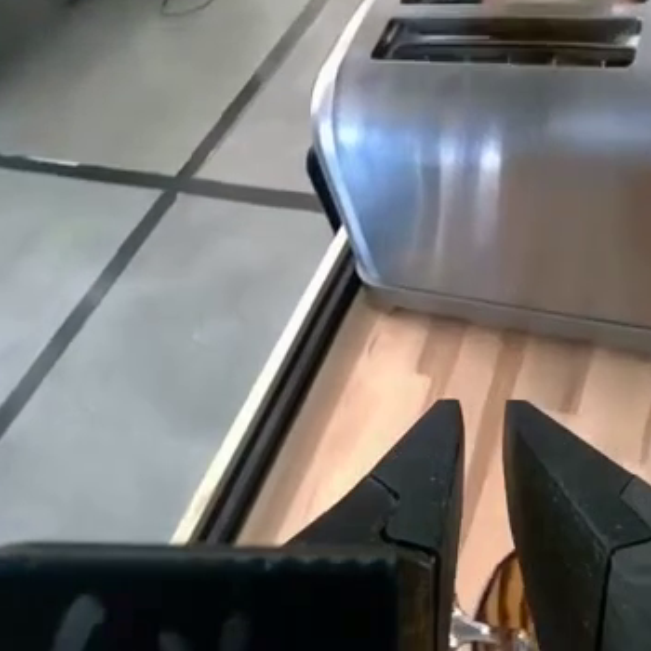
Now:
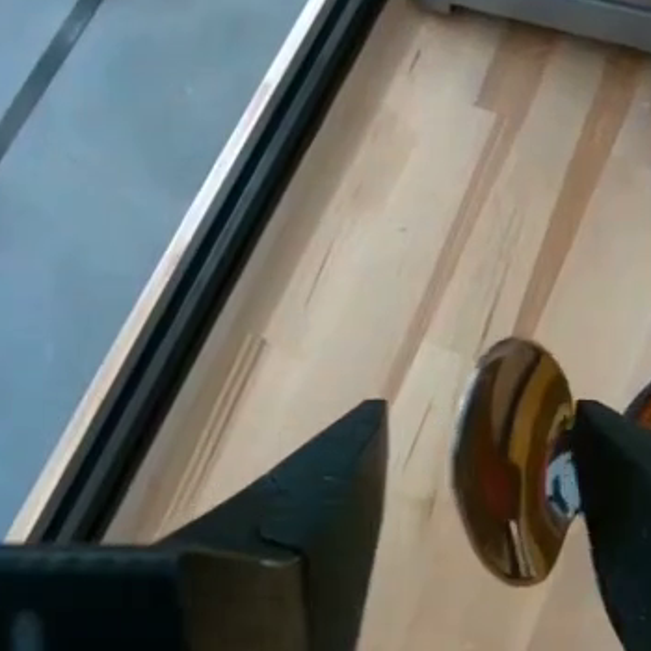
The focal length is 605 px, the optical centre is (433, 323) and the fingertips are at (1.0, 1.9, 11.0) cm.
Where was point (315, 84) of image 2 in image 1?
[306, 363]
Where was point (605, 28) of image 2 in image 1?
[497, 320]
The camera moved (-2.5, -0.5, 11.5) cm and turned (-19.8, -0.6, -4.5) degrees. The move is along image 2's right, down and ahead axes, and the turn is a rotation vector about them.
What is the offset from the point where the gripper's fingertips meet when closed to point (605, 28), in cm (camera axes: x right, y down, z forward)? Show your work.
Match in image 1: (497, 320)
Lens distortion: small
With the camera's turn undone = (497, 320) rotated by (19.8, 0.6, 4.5) degrees = (516, 108)
Disparity in x = 516 − 605 = -89 px
Pixels from centre = 516 − 433 = 83 px
Depth = (focal length × move right − pixels from centre × move ahead) ÷ disparity = (605 × (-2.5) − 83 × 11.5) ÷ (-89) = (-1512.5 − 954.5) ÷ (-89) = -2467 ÷ (-89) = 27.7 cm
Right of the camera ≈ 7.9 cm
Down from the camera ≈ -13.6 cm
From the fingertips = (right, down, depth) − fingertips = (7.9, -13.6, 27.7) − (1.0, 1.9, 11.0) = (6.9, -15.5, 16.7) cm
Between the fingers? no
